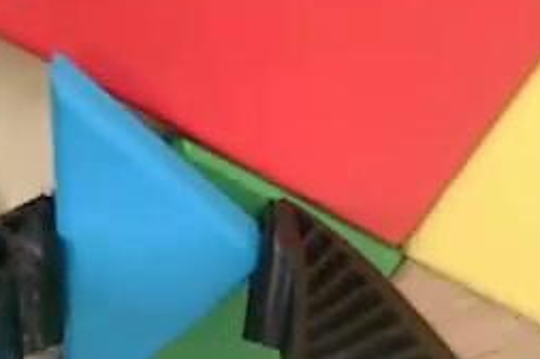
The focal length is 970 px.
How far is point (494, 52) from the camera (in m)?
0.121
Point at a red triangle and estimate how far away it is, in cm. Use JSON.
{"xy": [340, 35], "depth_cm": 11.8}
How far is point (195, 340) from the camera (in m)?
0.131
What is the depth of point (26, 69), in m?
0.127
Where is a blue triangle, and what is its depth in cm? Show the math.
Location: (159, 246)
Opposite edges: (61, 236), (255, 226)
Apparent size = √((255 - 61)² + (236 - 226)²) = 194 px
Real size ≈ 2.3 cm
Distance = focal length × real size / apparent size = 970 × 2.3 / 194 = 11.5 cm
